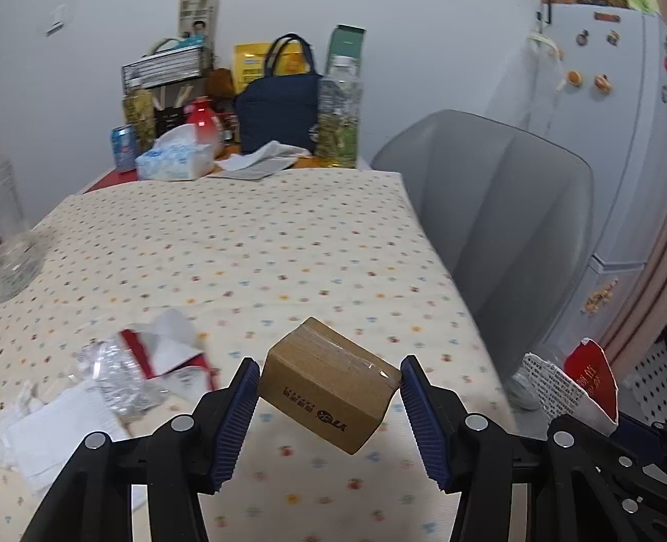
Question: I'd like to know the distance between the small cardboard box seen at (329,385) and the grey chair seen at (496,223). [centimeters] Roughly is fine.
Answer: 54

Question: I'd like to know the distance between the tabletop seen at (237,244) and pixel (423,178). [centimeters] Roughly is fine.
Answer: 43

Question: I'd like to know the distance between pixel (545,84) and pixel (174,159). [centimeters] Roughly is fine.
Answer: 119

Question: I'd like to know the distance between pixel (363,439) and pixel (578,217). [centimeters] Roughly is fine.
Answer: 47

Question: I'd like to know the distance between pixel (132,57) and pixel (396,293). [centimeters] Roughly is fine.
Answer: 109

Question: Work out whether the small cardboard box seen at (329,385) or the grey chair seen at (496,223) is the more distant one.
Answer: grey chair

